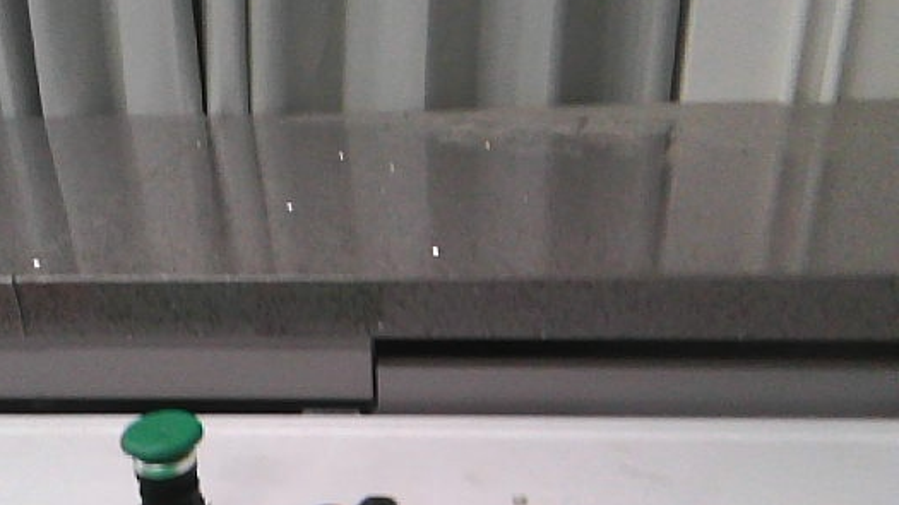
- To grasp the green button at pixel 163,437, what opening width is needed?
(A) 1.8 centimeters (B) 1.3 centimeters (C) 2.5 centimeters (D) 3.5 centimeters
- D
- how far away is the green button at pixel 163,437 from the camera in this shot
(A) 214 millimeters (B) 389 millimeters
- B
